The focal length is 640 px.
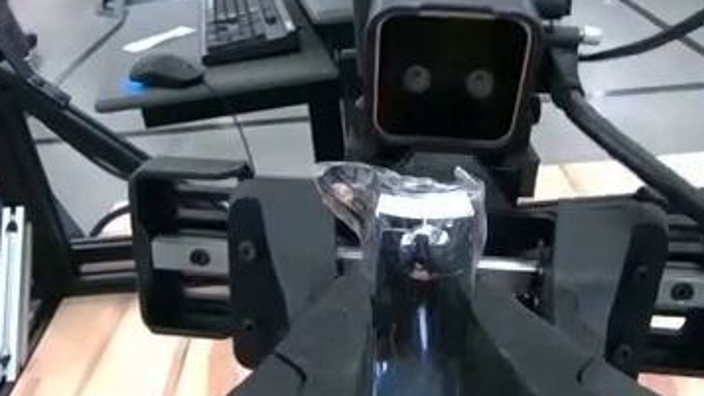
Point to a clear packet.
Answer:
[409,298]

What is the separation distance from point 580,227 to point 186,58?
3.151 feet

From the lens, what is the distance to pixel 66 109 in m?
0.566

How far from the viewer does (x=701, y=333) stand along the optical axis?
190 mm

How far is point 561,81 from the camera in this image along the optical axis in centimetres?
18.4

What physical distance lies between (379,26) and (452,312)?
0.332 feet

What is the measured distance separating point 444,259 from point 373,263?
0.037ft

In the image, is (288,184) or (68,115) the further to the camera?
(68,115)

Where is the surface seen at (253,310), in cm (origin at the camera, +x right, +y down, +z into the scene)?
(-2.7, 3.0, 17.4)

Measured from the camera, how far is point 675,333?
19.2 centimetres

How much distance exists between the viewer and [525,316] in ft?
0.291

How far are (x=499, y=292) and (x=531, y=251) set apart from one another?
0.093 metres

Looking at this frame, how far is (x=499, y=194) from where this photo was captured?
19.3cm

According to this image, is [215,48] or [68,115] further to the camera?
[215,48]

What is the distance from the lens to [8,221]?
1.879 feet

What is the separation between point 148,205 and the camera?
0.193 m

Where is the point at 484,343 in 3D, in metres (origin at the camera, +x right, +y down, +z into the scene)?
(0.017, 0.019, 0.083)

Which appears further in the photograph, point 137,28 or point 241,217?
point 137,28
